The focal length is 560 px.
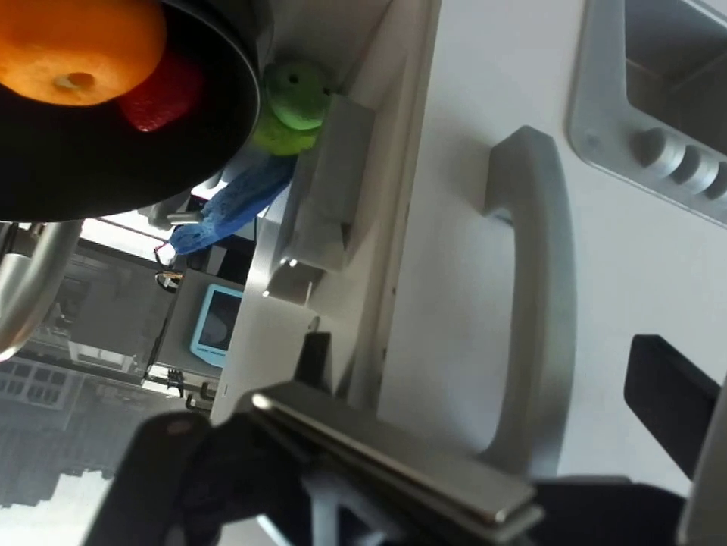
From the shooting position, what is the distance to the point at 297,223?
0.646ft

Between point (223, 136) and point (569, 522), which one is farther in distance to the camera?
point (223, 136)

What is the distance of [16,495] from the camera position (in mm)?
3308

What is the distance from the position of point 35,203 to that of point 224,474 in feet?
0.86

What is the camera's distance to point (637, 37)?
0.29 m

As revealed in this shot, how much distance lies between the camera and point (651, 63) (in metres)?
0.31

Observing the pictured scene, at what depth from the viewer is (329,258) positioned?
19.3 cm

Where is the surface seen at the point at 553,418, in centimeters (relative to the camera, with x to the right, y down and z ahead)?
(4.7, 3.6, 13.7)

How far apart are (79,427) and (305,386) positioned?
4.04m

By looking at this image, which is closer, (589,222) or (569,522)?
(569,522)

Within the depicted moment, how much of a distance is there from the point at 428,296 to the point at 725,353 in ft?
0.42

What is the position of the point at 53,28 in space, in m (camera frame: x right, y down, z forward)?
(-0.116, -0.092, 0.213)

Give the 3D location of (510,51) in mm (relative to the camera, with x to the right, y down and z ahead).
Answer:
(55, -83, 209)

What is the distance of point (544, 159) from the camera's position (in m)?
0.17

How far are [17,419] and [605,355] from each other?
4.03 meters

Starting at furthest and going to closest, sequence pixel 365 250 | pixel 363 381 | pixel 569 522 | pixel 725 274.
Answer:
1. pixel 725 274
2. pixel 365 250
3. pixel 363 381
4. pixel 569 522

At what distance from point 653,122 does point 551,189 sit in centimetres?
9.9

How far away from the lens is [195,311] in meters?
1.78

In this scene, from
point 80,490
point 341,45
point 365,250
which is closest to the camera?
point 365,250

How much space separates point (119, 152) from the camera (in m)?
0.32

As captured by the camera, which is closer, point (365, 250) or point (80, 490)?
point (365, 250)

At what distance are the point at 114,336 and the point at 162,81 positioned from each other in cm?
393.2

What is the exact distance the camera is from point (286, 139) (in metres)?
0.31
